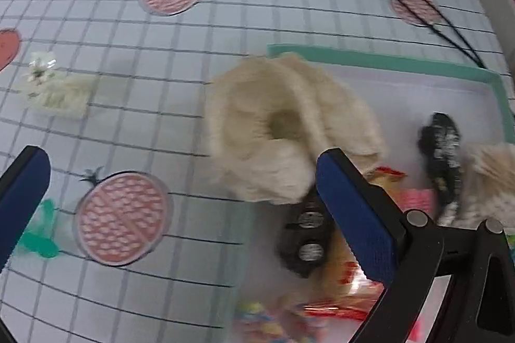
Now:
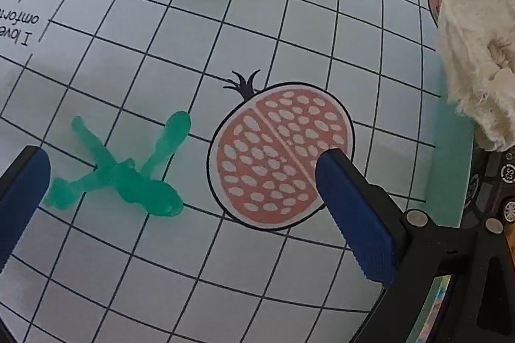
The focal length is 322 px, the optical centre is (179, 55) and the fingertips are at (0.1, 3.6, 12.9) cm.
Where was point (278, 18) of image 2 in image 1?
[116, 127]
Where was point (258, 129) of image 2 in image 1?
[102, 204]
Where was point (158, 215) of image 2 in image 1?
[48, 257]
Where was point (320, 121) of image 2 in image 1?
[143, 195]
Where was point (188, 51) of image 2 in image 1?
[59, 159]
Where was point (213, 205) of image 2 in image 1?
[79, 251]
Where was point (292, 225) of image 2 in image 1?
[130, 263]
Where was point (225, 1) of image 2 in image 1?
[81, 122]
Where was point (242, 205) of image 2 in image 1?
[96, 251]
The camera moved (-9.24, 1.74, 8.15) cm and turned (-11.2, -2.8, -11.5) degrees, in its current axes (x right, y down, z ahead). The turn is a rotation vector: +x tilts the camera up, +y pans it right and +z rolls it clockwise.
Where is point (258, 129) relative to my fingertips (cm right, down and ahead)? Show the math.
In image 1: (102, 204)
Lens distortion: too large to triangulate
Estimated depth ≈ 13.5 cm
Right of the camera = (x - centre x) · depth / focal length = (258 - 179) · 13.5 / 322 = 3.3 cm
Down from the camera = (y - centre y) · depth / focal length = (129 - 55) · 13.5 / 322 = 3.1 cm
From the fingertips = (right, down, depth) - fingertips = (3.3, 3.1, 13.5) - (0.1, 3.6, 12.9) = (3.2, -0.5, 0.6) cm
Would the fingertips close on that exact spot? maybe
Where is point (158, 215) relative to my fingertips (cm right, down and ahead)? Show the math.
In image 1: (48, 257)
Lens distortion: too large to triangulate
Estimated depth ≈ 12.1 cm
Right of the camera ≈ -0.9 cm
Down from the camera ≈ 6.6 cm
From the fingertips = (right, down, depth) - fingertips = (-0.9, 6.6, 12.1) - (0.1, 3.6, 12.9) = (-1.0, 3.0, -0.8) cm
Would the fingertips close on that exact spot? no
